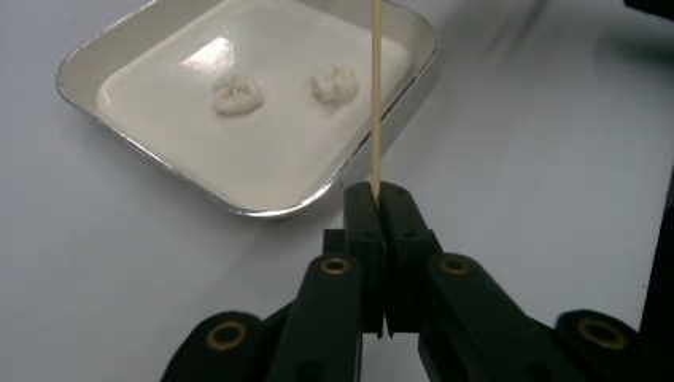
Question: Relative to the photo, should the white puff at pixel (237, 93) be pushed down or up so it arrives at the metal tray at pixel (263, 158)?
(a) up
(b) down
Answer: (b) down

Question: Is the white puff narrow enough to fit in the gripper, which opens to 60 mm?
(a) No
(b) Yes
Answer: (b) Yes

